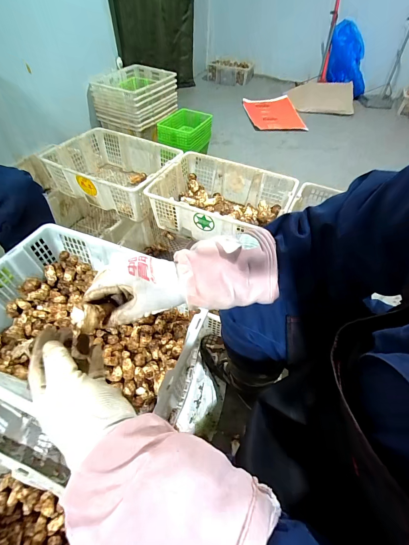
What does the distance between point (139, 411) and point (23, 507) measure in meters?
0.341

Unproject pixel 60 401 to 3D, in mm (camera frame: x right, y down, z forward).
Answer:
(-136, 122, 241)

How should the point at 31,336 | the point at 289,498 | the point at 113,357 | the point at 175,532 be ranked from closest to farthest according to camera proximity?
1. the point at 175,532
2. the point at 289,498
3. the point at 113,357
4. the point at 31,336

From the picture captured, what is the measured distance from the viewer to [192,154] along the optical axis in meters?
1.062

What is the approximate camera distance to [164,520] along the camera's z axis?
16.8 cm

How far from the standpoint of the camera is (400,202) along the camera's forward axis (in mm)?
236

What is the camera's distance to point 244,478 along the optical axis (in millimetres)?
217

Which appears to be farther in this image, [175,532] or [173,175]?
[173,175]

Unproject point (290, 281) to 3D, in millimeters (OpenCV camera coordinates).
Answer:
(114, 12, 339)

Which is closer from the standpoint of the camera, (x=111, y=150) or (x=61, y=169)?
(x=61, y=169)

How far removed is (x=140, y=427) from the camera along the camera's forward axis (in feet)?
0.751

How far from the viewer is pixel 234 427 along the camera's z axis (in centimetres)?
73.1

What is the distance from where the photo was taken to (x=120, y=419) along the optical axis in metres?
0.235

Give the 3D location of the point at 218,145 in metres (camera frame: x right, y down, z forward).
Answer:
(0.105, -0.973, 1.957)

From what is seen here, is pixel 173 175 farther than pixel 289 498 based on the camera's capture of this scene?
Yes

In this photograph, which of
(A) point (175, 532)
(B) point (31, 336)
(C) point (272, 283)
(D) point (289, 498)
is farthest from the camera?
(B) point (31, 336)

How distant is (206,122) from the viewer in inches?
61.93

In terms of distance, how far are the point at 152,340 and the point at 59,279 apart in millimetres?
294

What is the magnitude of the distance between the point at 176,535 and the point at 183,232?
2.851 feet

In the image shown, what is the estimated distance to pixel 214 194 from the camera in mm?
1141

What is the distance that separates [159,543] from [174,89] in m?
2.359

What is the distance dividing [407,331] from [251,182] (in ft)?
3.169

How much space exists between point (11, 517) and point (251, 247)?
78.6 cm
